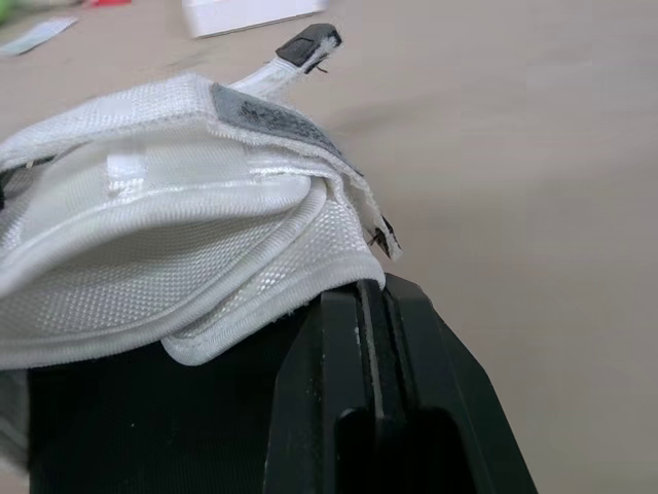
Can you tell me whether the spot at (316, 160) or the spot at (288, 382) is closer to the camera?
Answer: The spot at (288, 382).
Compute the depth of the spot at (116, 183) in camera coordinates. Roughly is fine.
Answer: 3 inches.
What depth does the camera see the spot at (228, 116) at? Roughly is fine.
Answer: 3 inches.
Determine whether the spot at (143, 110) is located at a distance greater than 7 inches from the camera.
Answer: No.
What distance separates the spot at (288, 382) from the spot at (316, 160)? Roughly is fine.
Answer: 2 inches.
